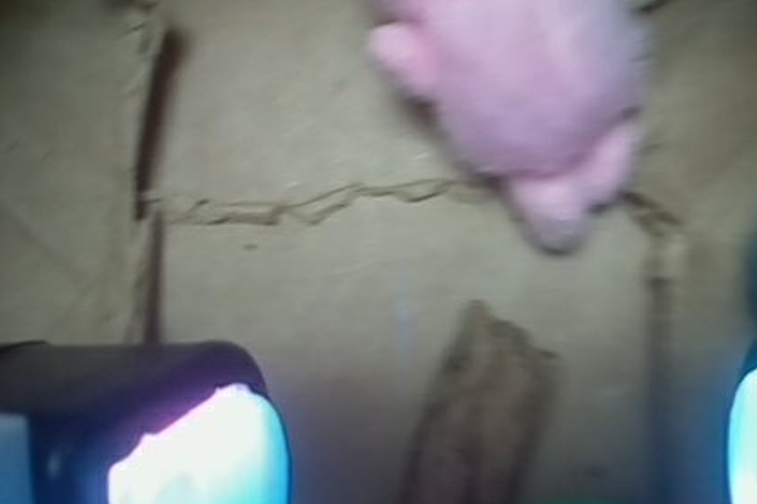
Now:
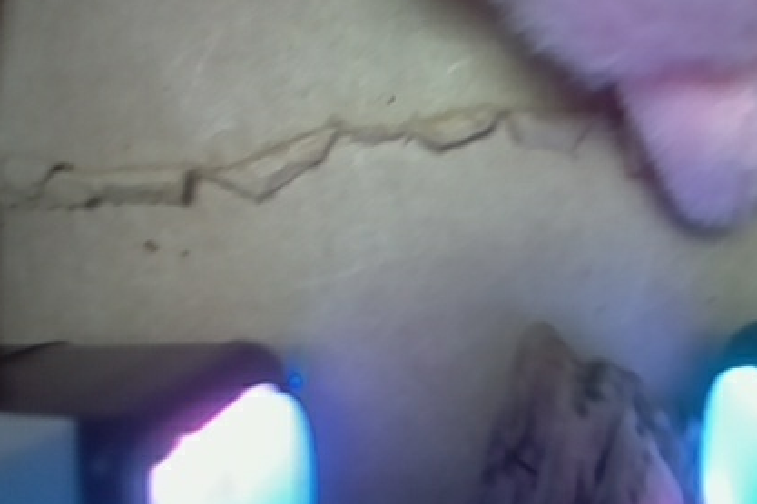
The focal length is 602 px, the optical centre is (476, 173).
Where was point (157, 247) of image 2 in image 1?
[254, 247]
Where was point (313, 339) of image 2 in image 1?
[338, 300]
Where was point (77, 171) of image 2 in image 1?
[213, 203]
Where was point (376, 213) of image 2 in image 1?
[375, 234]
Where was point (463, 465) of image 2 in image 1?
[415, 372]
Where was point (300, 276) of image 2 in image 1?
[332, 266]
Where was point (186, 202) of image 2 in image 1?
[272, 223]
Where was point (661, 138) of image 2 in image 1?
[522, 202]
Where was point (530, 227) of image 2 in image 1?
[458, 245]
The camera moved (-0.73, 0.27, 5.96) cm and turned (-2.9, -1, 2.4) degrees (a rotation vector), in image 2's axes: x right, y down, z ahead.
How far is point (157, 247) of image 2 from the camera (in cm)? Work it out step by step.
In image 1: (254, 247)
Lens distortion: small
Corrected for the turn = (254, 247) rotated by (2.9, 1, -2.4) degrees = (270, 225)
Shift in x = 270 - 157 = 113 px
Pixels from centre = 270 - 476 = -206 px
Depth = (focal length · move right - pixels from centre · move ahead) / shift = (602 · (-0.73) - (-206) · 5.96) / 113 = (-439.46 - (-1227.76)) / 113 = 788.3 / 113 = 7.0 cm
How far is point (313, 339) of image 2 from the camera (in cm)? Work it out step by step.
In image 1: (338, 300)
Lens distortion: small
Corrected for the turn = (338, 300) rotated by (2.9, 1, -2.4) degrees = (355, 273)
Shift in y = 273 - 339 = -66 px
Pixels from centre = 273 - 173 = 100 px
Depth = (focal length · move down - pixels from centre · move ahead) / shift = (602 · 0.27 - 100 · 5.96) / (-66) = (162.54 - 596) / (-66) = -433.46 / (-66) = 6.6 cm
